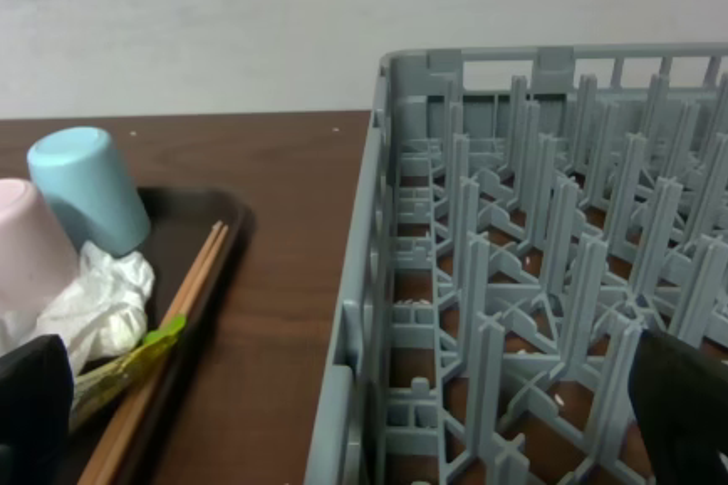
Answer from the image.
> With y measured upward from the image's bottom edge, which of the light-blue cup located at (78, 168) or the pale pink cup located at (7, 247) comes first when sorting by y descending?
The light-blue cup.
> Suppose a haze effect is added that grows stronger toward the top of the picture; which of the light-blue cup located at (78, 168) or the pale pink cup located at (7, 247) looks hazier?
The light-blue cup.
